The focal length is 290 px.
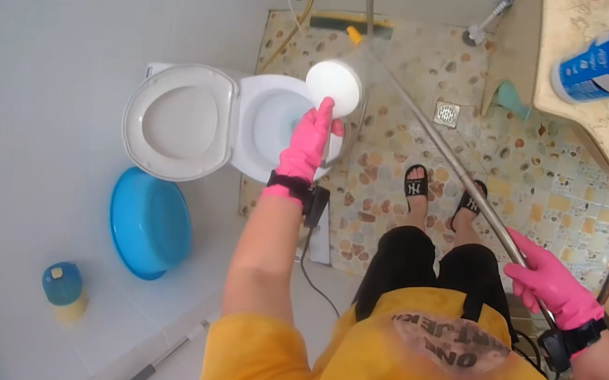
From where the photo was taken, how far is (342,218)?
131.3 cm

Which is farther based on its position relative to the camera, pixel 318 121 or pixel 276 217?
pixel 318 121

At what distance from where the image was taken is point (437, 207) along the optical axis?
3.651 feet

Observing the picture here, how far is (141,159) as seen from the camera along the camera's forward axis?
0.743 m

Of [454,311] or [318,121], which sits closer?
[454,311]

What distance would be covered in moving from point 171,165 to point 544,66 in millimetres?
942

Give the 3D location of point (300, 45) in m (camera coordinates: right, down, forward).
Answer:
(-0.044, -0.666, 1.232)

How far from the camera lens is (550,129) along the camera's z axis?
0.815m

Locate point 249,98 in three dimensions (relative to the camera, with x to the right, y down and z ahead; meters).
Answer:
(-0.205, -0.317, 0.982)

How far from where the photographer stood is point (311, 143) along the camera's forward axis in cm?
46.7

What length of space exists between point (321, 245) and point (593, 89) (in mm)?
1277

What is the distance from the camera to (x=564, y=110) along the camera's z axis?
27.8cm

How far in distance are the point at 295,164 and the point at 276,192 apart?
0.186 feet

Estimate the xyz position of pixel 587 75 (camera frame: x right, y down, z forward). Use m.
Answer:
(0.285, -0.120, 0.173)

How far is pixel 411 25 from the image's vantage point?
99.1 centimetres

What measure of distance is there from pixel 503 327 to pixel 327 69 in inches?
19.19

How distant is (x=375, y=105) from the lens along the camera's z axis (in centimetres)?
114.1

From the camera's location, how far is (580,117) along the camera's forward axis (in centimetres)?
26.7

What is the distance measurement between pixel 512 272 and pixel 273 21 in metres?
1.419

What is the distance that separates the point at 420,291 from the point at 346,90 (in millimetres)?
344
